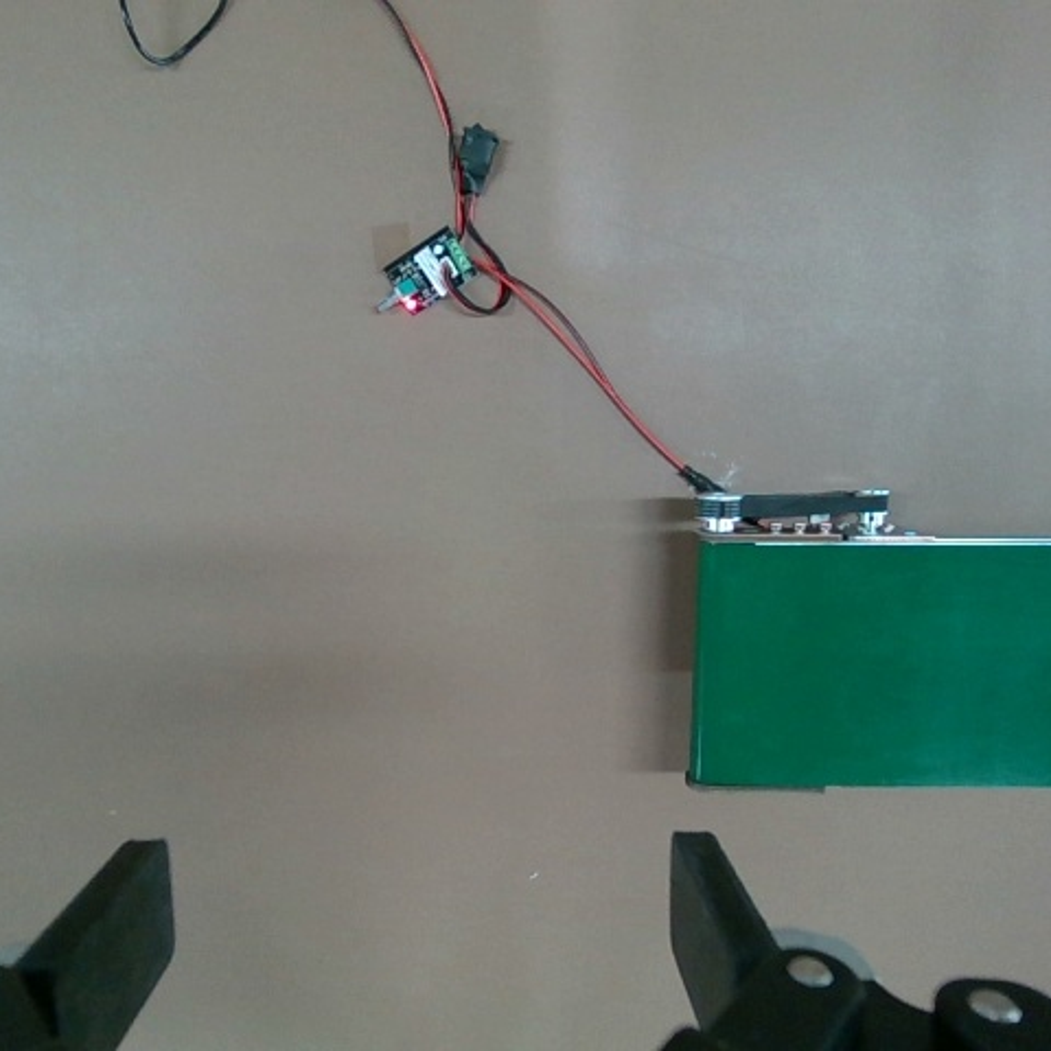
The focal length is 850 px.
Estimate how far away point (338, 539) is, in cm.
56.8
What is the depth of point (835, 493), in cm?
53.3
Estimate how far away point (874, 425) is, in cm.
54.2
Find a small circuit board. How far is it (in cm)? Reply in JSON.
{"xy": [436, 263], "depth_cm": 53.0}
